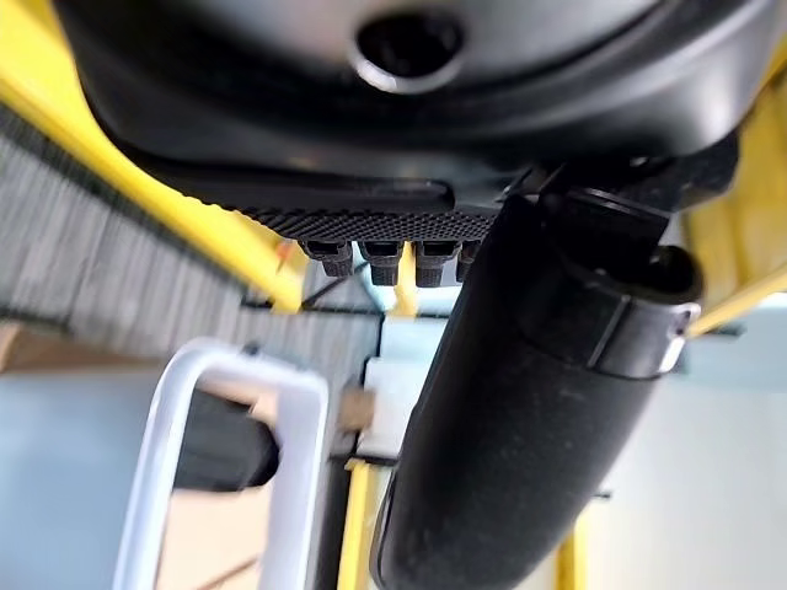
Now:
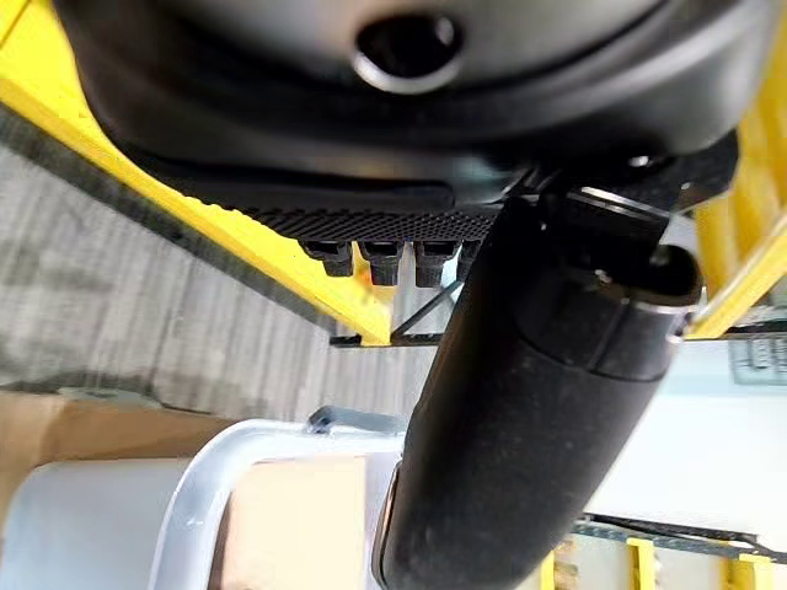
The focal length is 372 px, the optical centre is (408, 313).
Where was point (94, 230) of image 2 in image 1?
[16, 177]
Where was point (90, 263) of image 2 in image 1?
[12, 208]
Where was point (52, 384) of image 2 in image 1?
out of view
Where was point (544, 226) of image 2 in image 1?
on the gripper
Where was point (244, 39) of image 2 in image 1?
on the gripper
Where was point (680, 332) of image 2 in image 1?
on the gripper
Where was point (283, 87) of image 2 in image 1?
on the gripper
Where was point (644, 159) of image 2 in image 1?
on the gripper
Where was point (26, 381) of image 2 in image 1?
out of view
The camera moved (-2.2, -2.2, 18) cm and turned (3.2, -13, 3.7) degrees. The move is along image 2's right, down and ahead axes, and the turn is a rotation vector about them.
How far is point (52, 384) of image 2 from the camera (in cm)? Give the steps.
Match in image 1: out of view, so can't triangulate
Depth ≈ 51.4 cm
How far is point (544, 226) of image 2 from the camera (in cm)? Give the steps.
Match in image 1: it moves with the camera, so can't triangulate
Depth ≈ 6.0 cm
